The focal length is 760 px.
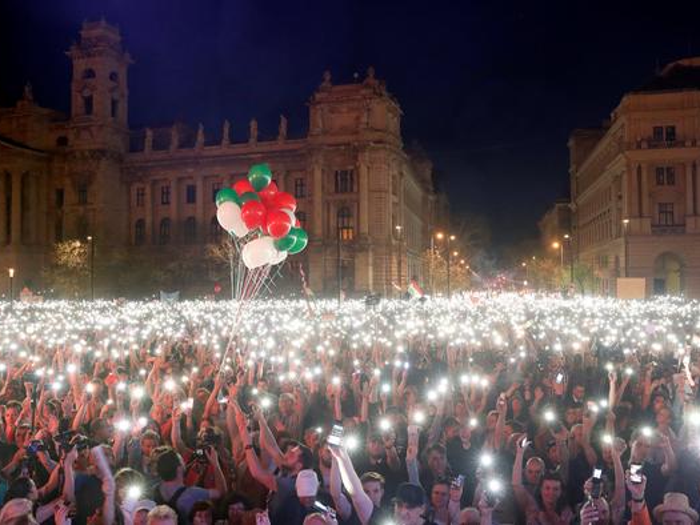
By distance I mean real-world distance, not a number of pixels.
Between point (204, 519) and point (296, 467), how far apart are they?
137 centimetres

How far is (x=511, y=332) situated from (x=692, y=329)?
18.3ft

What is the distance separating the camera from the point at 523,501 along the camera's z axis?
702cm

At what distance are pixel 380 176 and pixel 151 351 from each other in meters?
55.3

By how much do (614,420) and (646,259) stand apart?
5577cm

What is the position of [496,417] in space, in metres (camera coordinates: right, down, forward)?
(1.80, 1.90, 9.20)

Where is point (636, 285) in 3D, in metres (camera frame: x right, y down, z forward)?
(16.45, 1.34, 42.80)

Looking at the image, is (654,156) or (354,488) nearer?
(354,488)

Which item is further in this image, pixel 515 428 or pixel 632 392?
pixel 632 392

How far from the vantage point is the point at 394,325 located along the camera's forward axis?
999 inches

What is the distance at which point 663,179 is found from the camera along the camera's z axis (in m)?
62.4

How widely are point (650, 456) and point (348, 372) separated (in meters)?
7.66

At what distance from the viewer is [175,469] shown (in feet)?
23.0

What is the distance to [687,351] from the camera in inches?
546

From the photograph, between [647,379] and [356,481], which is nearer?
[356,481]

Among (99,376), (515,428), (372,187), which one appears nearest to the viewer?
(515,428)

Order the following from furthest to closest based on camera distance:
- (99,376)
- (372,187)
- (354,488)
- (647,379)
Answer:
1. (372,187)
2. (99,376)
3. (647,379)
4. (354,488)

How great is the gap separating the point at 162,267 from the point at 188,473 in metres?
74.4

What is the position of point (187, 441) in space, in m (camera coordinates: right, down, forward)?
(-2.07, 2.28, 9.74)

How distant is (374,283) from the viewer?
7259cm

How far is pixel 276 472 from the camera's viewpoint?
800cm

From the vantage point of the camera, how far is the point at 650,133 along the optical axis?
62.3m

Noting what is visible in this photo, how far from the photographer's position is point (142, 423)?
9155 mm
